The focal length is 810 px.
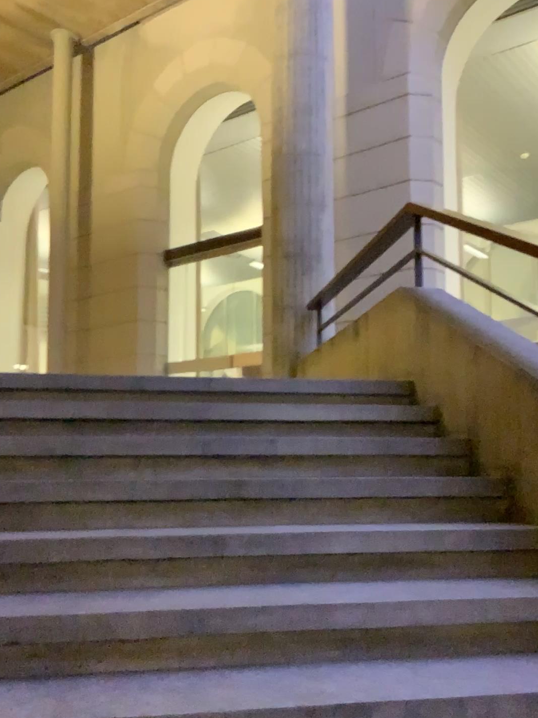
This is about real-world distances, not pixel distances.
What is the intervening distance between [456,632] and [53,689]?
1042mm

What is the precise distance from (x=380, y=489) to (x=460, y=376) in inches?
29.4

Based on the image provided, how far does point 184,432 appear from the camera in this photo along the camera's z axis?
10.2ft

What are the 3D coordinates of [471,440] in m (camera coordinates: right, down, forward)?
(0.80, 0.32, 3.17)

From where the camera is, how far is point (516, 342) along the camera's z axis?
3.01 metres

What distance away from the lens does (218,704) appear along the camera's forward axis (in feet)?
5.40

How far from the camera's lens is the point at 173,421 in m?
3.22

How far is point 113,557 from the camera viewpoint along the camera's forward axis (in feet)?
7.64

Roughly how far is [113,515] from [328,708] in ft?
3.56

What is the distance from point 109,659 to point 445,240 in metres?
2.76

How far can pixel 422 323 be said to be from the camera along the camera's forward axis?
3.72 metres

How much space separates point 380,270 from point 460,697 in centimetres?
312

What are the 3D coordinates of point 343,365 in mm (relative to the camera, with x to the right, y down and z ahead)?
(438, 36, 4762)

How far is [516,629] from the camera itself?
2134 mm

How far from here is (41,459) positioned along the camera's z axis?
111 inches

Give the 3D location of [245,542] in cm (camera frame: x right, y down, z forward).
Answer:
(-7, 56, 246)

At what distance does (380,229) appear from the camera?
14.9ft

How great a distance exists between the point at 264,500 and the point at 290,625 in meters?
0.70
